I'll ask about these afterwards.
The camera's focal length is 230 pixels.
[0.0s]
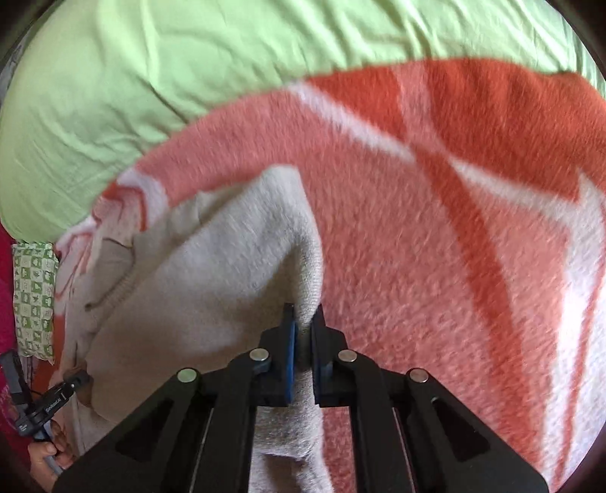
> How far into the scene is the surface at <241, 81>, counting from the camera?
0.157 m
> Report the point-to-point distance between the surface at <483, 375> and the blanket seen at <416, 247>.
0.082 m
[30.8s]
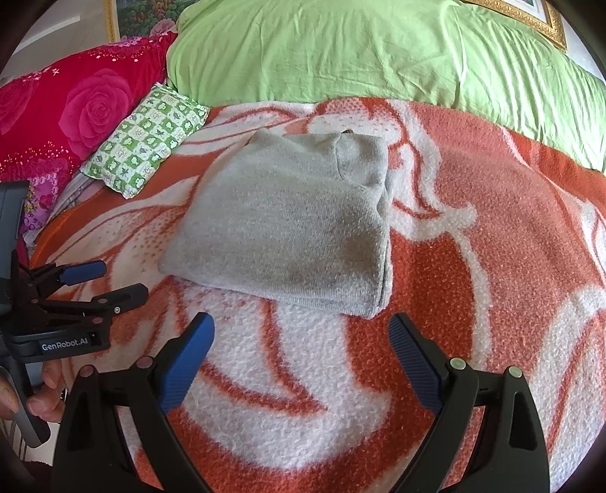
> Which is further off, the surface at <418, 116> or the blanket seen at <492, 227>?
the surface at <418, 116>
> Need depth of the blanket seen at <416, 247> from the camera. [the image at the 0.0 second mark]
0.117 m
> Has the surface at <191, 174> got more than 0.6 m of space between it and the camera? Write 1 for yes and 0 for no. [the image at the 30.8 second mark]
0
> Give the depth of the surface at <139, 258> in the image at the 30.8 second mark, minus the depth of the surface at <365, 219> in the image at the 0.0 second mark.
0.140 m
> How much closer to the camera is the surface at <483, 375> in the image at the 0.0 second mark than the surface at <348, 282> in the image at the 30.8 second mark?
0.074 m
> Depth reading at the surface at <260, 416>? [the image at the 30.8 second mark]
0.136 m
